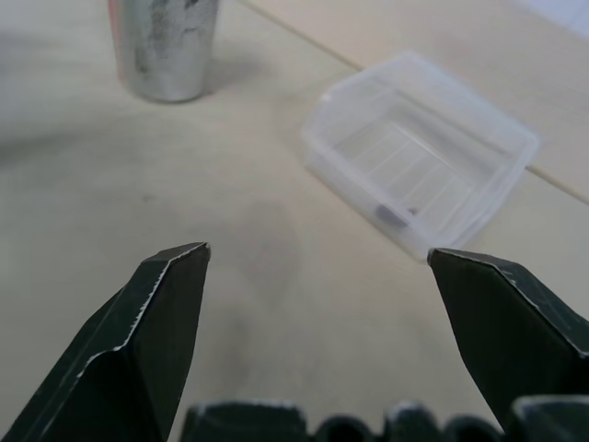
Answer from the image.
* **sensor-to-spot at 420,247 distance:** 187 millimeters
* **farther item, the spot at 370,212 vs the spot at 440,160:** The spot at 440,160
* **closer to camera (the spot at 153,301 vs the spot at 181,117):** The spot at 153,301
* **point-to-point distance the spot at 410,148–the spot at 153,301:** 214 millimeters
